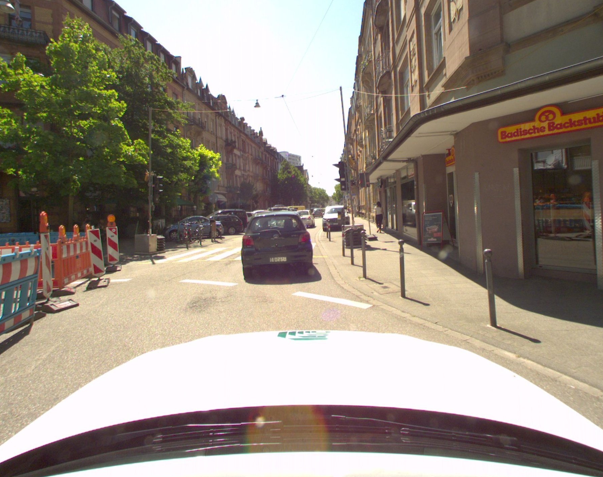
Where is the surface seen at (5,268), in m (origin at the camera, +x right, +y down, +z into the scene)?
(-2.70, 0.26, 2.99)

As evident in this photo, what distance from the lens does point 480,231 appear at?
6611mm

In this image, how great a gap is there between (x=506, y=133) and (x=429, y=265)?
10.2 ft

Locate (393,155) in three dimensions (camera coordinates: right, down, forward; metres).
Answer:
(2.95, -2.64, 10.29)

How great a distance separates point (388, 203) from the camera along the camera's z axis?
15.2 meters

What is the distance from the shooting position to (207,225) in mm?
19328

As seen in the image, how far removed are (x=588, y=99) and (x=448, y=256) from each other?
3867mm

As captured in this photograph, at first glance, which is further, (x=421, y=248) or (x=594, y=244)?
(x=421, y=248)

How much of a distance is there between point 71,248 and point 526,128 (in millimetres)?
9833

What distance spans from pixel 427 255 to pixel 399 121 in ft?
12.4

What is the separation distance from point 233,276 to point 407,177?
22.7ft

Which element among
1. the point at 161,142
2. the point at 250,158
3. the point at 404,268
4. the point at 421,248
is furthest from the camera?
the point at 250,158

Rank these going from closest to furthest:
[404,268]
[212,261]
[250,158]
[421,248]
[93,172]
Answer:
1. [404,268]
2. [421,248]
3. [212,261]
4. [93,172]
5. [250,158]

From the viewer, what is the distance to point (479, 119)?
6108 millimetres

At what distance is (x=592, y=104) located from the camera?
5054 millimetres

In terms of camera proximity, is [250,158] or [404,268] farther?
[250,158]

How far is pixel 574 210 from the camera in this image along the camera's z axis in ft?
17.9

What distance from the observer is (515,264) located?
6.54 m

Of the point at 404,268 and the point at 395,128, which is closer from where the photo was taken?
the point at 395,128

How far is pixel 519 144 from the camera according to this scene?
5871mm

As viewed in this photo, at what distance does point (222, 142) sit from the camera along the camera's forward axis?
51.6m

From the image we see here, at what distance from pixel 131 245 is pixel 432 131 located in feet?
50.6

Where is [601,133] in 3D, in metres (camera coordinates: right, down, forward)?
(4.69, -1.62, 5.01)
